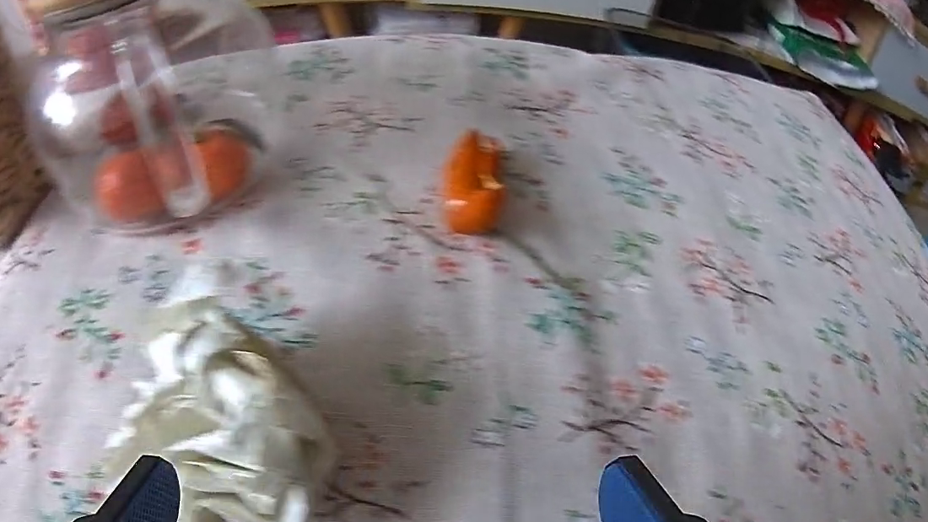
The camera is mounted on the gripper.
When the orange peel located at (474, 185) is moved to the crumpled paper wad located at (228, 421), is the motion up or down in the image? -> down
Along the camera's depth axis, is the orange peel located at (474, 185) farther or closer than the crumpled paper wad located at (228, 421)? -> farther
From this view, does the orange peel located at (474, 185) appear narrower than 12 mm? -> No.
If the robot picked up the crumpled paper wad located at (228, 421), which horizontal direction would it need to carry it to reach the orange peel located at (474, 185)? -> right
